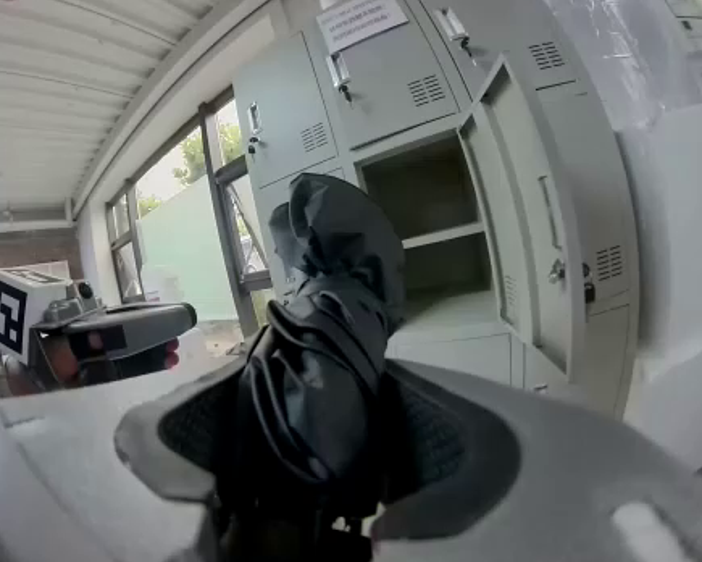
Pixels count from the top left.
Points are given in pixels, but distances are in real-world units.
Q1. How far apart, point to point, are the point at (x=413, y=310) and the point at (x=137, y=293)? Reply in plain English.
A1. About 3173mm.

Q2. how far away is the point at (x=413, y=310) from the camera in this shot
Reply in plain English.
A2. That's 751mm.

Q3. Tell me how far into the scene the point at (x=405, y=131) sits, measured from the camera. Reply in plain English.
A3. It's about 475mm away.

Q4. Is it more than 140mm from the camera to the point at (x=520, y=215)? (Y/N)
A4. Y

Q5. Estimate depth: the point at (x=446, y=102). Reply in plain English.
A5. The point at (x=446, y=102) sits about 429mm away.

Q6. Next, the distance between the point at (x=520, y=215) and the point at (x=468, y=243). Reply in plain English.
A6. Best guess: 549mm.

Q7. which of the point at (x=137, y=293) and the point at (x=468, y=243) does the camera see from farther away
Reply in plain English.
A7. the point at (x=137, y=293)

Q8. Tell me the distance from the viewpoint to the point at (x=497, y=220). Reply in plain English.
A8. About 436mm.

